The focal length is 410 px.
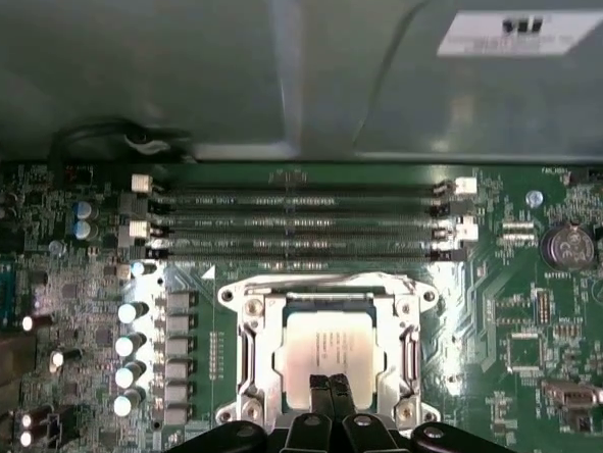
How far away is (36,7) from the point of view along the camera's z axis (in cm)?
8.5

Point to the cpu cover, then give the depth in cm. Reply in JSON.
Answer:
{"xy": [388, 322], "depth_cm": 18.1}

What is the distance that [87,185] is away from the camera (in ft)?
0.633

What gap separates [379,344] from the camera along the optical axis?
0.180m

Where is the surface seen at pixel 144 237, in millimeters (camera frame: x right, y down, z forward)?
(-68, 5, 174)

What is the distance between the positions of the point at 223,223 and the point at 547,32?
142mm

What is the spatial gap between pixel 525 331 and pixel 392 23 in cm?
16.3

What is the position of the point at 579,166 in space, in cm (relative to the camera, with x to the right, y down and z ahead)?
(13.5, -2.9, 19.5)

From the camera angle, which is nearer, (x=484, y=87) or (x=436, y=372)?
(x=484, y=87)

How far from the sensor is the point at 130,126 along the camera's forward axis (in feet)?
0.517

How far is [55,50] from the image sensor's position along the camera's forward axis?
10.2 centimetres

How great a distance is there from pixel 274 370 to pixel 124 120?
12.1cm

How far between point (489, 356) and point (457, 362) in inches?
0.60

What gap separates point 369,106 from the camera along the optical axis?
0.431ft

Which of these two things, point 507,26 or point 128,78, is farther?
point 128,78

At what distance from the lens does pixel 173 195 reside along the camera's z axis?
19.0cm

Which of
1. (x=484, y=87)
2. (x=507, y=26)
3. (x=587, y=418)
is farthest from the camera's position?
(x=587, y=418)

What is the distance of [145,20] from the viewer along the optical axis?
8.9 centimetres
